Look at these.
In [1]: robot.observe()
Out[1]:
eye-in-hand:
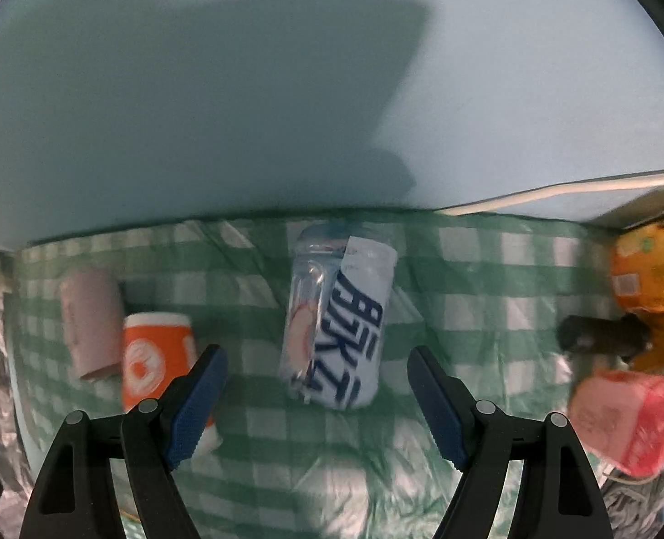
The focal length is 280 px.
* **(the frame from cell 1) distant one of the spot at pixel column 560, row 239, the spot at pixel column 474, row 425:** the spot at pixel column 560, row 239
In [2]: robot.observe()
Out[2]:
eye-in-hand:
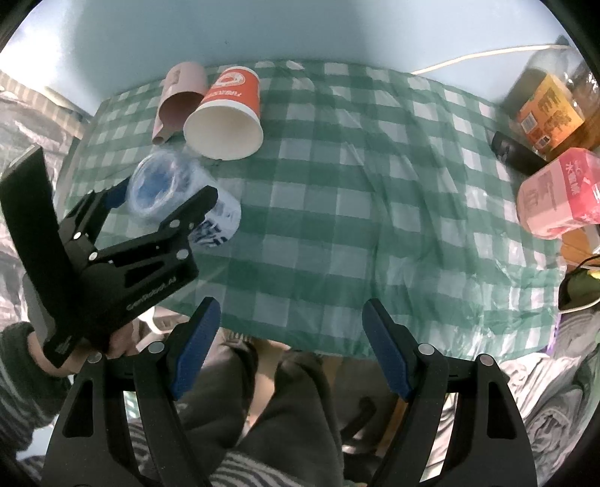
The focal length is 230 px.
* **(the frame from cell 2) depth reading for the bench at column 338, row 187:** 23 cm
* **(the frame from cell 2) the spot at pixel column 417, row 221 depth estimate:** 21 cm
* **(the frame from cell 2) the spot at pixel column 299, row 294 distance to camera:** 22 cm
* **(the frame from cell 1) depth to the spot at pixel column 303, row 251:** 17 cm
